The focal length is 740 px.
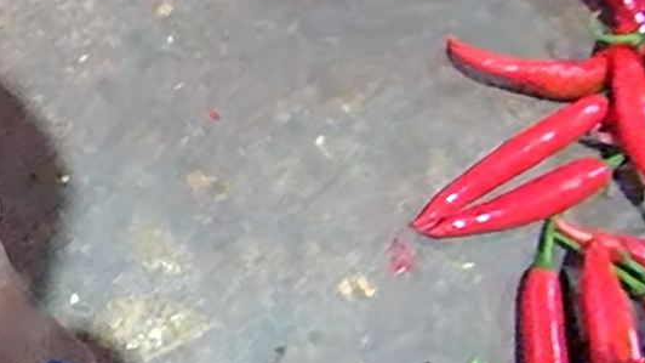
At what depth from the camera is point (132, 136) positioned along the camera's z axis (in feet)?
1.323

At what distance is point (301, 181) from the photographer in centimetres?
41.4

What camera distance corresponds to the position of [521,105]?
1.507 feet

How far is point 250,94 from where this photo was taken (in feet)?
1.409

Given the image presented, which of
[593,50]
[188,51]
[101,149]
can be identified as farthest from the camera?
[593,50]

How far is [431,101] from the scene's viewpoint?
17.88 inches

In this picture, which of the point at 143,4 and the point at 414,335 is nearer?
the point at 414,335

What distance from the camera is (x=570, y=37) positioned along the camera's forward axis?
487 millimetres

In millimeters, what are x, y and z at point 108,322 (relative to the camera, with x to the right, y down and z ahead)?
(-104, 69, 358)

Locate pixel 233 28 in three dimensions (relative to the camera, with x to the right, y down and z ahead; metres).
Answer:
(-0.054, -0.093, 0.447)

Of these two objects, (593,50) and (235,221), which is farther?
(593,50)

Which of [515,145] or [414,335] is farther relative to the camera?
[515,145]

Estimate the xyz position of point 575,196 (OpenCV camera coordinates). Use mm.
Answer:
(127, 6, 421)

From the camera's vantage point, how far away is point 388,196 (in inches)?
16.64

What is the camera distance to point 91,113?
1.319 ft

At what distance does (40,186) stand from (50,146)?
0.080ft

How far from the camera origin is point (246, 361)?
1.212 feet

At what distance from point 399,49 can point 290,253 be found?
15.3cm

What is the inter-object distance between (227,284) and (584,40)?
26.9 centimetres

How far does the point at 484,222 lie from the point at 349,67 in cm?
11.5

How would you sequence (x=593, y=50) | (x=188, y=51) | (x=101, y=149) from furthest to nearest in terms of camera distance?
(x=593, y=50) > (x=188, y=51) > (x=101, y=149)

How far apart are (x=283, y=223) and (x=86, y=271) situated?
0.106 metres

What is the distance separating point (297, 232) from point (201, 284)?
0.059 meters
